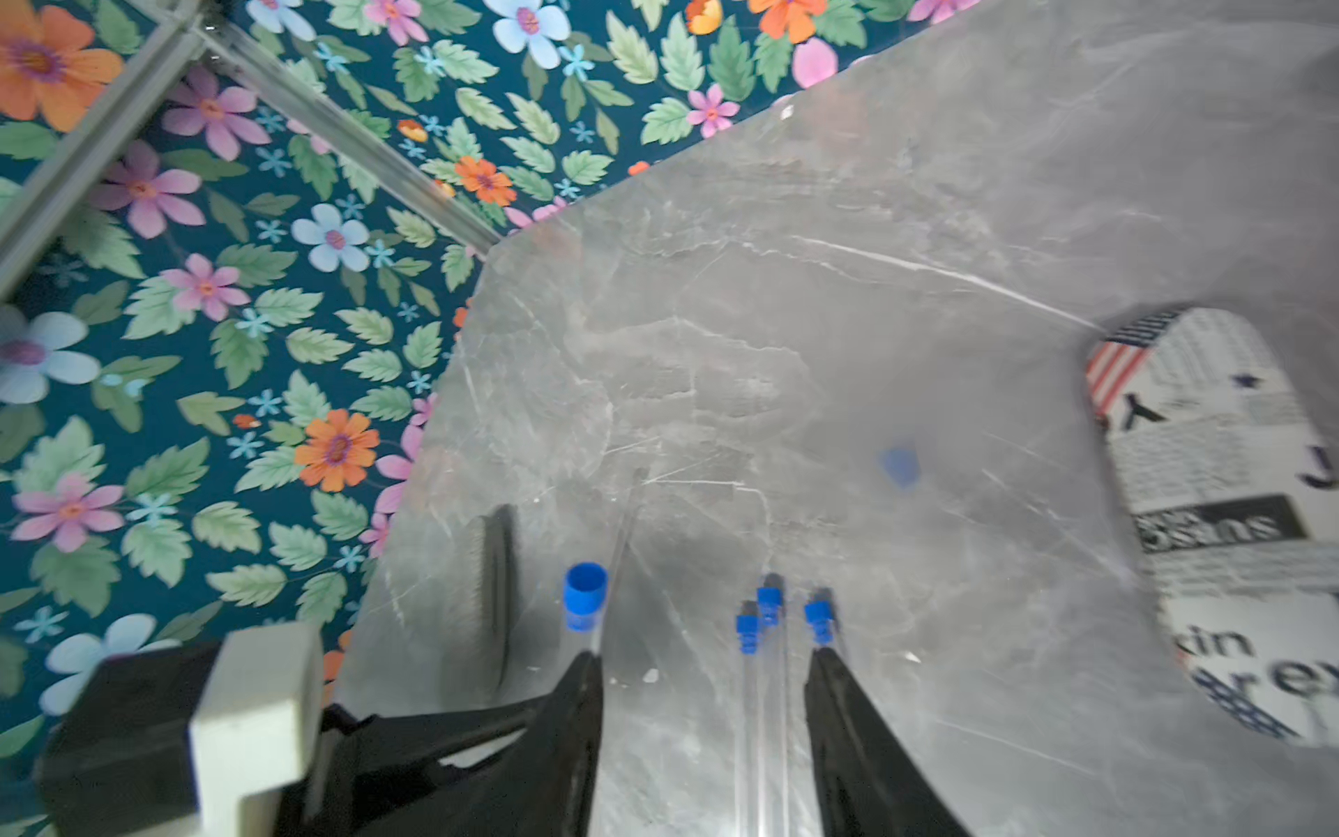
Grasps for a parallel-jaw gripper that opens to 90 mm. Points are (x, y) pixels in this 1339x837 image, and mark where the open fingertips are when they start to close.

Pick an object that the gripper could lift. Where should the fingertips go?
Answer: [[716, 665], [812, 571]]

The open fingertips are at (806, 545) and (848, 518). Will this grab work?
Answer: No

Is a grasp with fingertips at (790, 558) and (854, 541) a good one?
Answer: No

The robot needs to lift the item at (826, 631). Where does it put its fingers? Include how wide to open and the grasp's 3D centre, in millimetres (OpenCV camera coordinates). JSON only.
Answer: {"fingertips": [[798, 627], [854, 617]], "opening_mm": 35, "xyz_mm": [80, 118, 277]}

